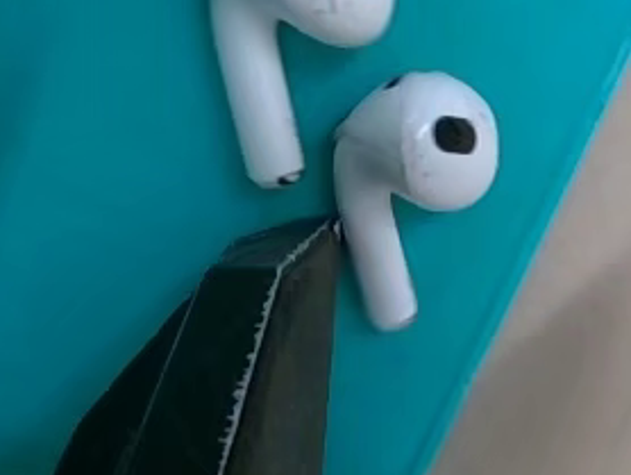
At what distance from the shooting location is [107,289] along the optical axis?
0.321 feet

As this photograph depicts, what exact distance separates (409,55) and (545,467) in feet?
0.200

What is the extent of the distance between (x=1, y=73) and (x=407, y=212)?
44mm

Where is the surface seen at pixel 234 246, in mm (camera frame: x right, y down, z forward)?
(-8, 1, 95)

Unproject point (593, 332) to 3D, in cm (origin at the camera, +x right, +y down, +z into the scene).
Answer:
(3.8, 1.3, 11.8)

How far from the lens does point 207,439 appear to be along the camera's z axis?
64mm

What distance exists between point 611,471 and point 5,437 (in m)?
0.079

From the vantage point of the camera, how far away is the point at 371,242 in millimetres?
101

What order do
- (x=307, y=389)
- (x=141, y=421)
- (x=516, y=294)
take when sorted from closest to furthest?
1. (x=141, y=421)
2. (x=307, y=389)
3. (x=516, y=294)

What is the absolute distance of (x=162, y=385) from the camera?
2.78 inches

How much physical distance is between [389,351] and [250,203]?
26 millimetres

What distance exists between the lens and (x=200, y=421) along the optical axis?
0.066 m

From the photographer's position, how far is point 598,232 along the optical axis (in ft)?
0.372

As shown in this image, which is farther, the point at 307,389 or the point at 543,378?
the point at 543,378

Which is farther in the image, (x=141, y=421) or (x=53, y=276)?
(x=53, y=276)

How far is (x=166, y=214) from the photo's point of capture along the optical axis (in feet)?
0.318

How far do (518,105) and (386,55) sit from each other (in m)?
0.018

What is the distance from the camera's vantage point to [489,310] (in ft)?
0.368

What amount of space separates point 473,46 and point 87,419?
5.7cm

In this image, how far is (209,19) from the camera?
92mm

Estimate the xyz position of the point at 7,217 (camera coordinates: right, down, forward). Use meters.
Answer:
(-0.030, -0.002, 0.094)

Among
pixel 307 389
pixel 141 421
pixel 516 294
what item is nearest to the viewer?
pixel 141 421
